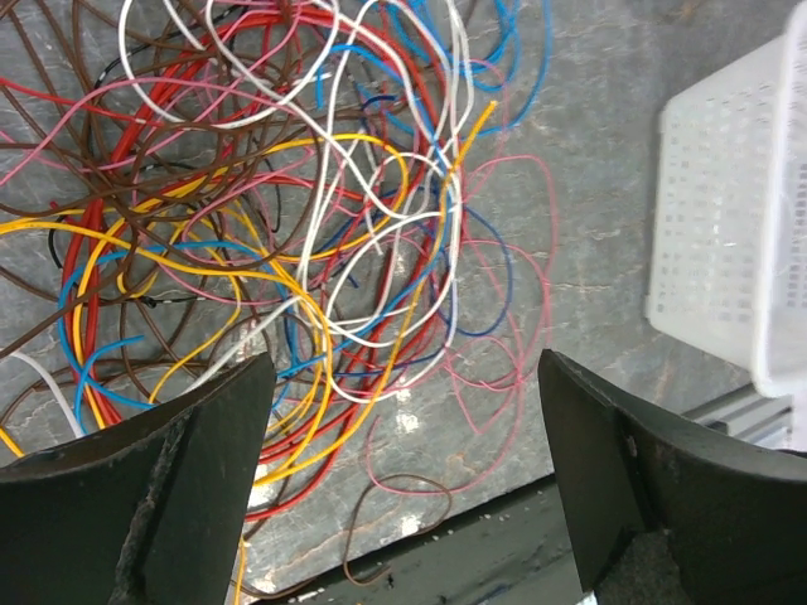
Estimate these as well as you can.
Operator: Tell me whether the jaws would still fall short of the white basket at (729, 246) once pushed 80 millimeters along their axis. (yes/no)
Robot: Yes
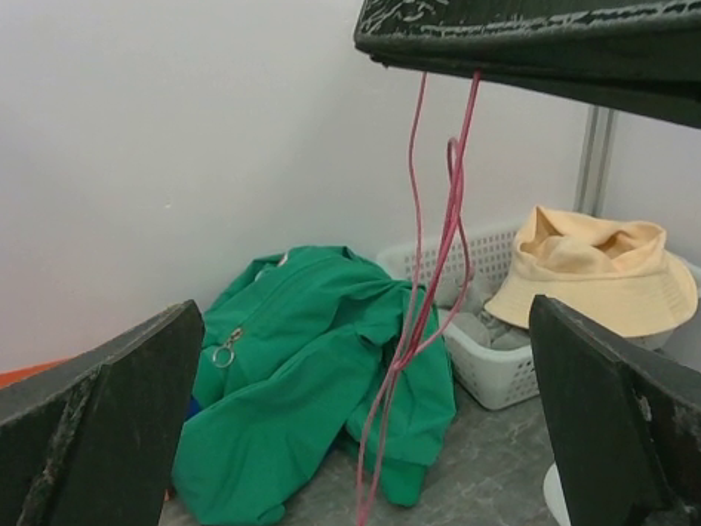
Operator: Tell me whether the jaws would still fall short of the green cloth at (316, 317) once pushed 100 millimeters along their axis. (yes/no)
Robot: Yes
